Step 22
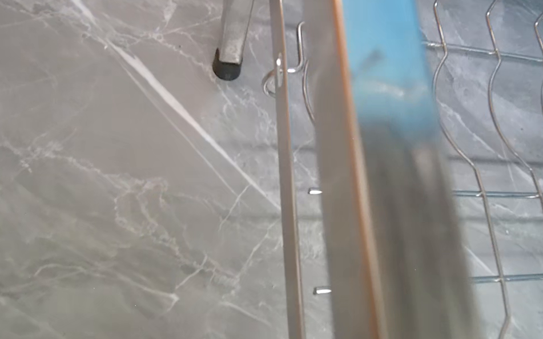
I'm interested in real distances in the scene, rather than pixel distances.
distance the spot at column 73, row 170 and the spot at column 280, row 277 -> 4.3 inches.
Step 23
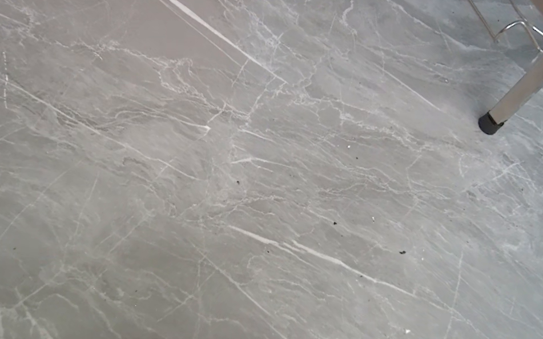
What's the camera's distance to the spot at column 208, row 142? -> 10.1 inches.
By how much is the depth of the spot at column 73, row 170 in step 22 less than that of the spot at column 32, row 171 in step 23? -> 1.8 inches.
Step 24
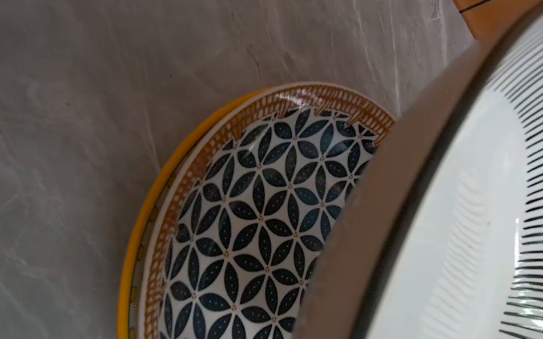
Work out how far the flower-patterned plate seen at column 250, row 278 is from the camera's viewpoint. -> 7.9 inches.
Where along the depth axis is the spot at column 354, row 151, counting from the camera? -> 9.1 inches.
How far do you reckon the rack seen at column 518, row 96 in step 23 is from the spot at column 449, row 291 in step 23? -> 5.6 inches.
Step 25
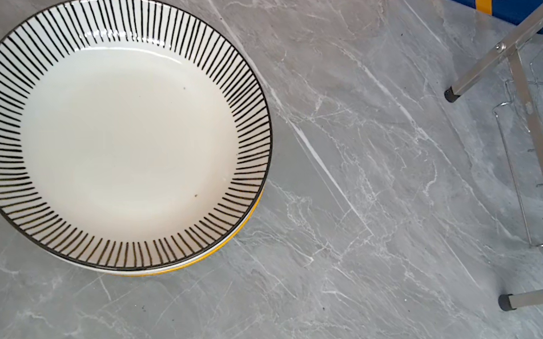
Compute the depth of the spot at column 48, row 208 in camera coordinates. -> 10.5 inches.
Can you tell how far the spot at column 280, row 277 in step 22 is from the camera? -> 7.4 inches.
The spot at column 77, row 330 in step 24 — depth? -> 6.6 inches.
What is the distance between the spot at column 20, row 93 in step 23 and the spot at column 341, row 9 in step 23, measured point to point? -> 9.7 inches.
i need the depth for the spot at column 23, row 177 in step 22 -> 6.9 inches.
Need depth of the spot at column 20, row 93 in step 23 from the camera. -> 9.7 inches.
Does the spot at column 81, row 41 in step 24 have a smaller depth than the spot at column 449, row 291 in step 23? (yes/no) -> Yes.
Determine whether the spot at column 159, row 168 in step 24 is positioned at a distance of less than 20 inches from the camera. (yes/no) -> Yes.
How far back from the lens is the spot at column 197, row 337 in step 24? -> 6.9 inches.
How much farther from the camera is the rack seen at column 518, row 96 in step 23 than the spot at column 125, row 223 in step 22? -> 3.9 inches.
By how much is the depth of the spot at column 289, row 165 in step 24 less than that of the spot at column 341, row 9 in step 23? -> 4.7 inches.
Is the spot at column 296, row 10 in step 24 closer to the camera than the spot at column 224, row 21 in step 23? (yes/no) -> Yes.
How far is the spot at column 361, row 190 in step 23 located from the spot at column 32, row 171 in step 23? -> 8.0 inches.
